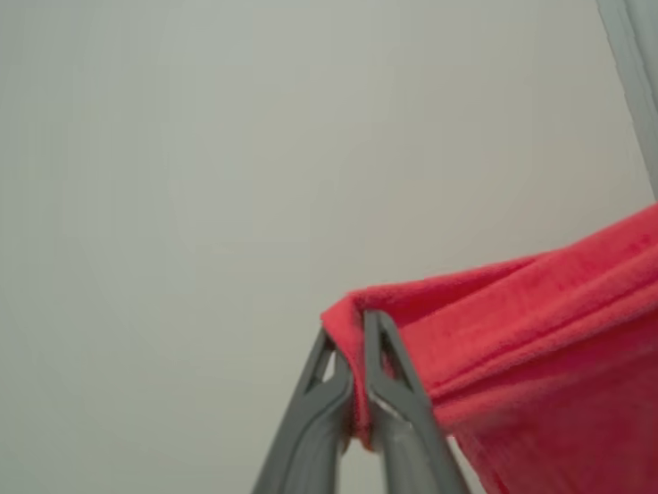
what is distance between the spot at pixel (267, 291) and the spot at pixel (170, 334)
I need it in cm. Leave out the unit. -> 9.6
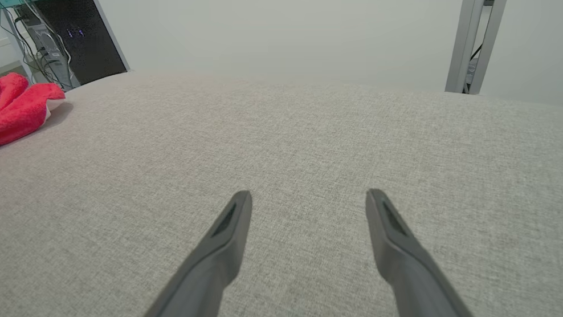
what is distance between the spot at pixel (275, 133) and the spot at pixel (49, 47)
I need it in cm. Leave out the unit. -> 147.4
